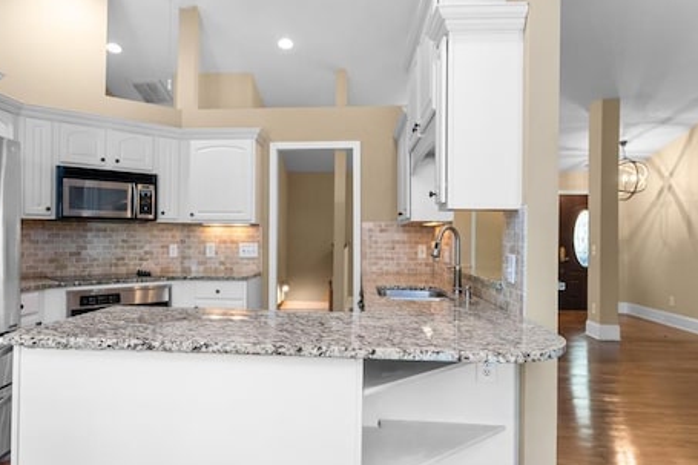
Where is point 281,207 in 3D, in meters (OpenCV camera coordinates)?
(-1.16, -0.41, 8.98)

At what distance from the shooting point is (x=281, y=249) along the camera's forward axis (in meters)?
9.13

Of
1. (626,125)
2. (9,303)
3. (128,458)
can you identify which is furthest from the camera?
(626,125)

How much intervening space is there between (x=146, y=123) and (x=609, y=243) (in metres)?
5.54

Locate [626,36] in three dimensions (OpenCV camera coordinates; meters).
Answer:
(2.46, -1.73, 4.91)

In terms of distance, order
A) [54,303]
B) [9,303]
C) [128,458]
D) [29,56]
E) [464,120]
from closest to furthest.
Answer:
1. [128,458]
2. [464,120]
3. [9,303]
4. [54,303]
5. [29,56]

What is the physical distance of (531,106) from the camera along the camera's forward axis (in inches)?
85.1

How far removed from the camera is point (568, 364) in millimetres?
5352

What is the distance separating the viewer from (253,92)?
266 inches

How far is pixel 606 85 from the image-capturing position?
6.15m

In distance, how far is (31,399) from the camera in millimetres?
1571

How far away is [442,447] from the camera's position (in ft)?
6.08

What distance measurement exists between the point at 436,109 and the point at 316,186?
766 cm

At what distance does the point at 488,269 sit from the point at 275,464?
7.08 ft

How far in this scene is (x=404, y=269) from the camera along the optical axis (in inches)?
192

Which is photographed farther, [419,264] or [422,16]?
[419,264]

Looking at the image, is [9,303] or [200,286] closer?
[9,303]

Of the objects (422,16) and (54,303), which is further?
(54,303)

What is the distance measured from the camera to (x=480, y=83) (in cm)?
223

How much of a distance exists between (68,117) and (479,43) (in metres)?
3.25

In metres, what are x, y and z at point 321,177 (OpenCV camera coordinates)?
(-0.53, -1.02, 9.90)

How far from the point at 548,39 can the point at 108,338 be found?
1965 millimetres

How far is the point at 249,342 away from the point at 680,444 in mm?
3022
